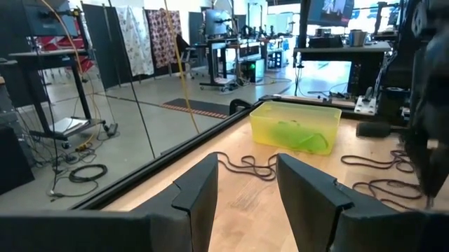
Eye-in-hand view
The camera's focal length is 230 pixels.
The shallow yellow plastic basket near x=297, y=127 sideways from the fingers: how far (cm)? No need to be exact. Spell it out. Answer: Thirteen centimetres to the right.
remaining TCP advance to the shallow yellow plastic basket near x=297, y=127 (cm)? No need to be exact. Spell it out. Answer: Thirty-four centimetres.
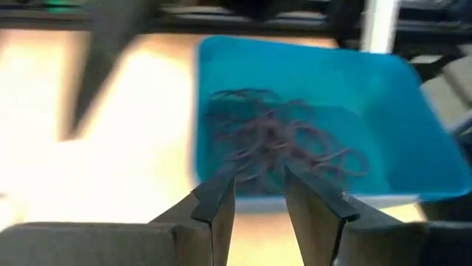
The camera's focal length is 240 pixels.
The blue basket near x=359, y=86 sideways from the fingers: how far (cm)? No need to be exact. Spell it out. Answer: Eleven centimetres to the right.
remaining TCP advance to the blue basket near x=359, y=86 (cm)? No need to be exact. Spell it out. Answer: Fourteen centimetres.
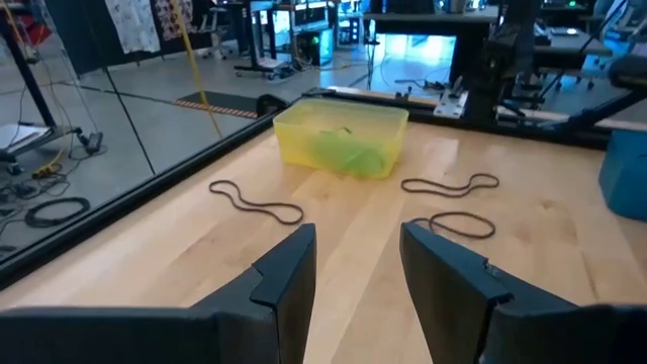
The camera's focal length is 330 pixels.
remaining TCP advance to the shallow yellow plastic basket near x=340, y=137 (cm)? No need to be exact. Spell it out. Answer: Thirty-five centimetres.
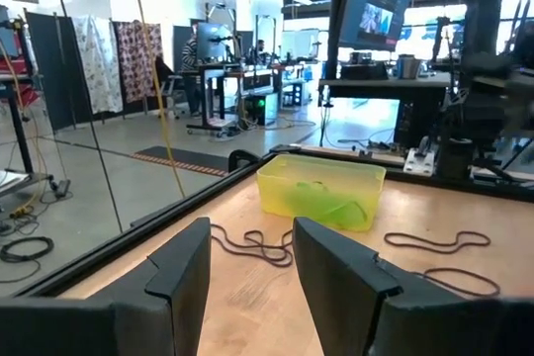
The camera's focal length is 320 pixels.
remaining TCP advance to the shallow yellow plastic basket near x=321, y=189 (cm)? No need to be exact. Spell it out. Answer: Thirty-four centimetres.
